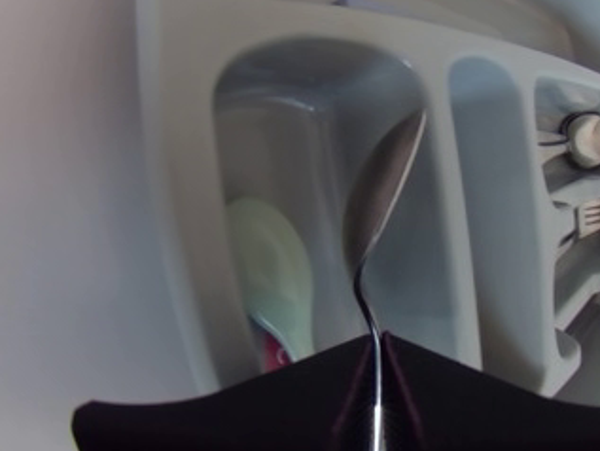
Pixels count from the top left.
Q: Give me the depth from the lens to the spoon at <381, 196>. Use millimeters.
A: 90 mm
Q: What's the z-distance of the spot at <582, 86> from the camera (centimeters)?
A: 16.6 cm
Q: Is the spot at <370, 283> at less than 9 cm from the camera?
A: no
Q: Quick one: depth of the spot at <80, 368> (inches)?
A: 3.6 in
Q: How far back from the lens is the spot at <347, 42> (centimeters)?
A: 9.2 cm
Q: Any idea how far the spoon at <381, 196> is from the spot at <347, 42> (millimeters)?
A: 37 mm
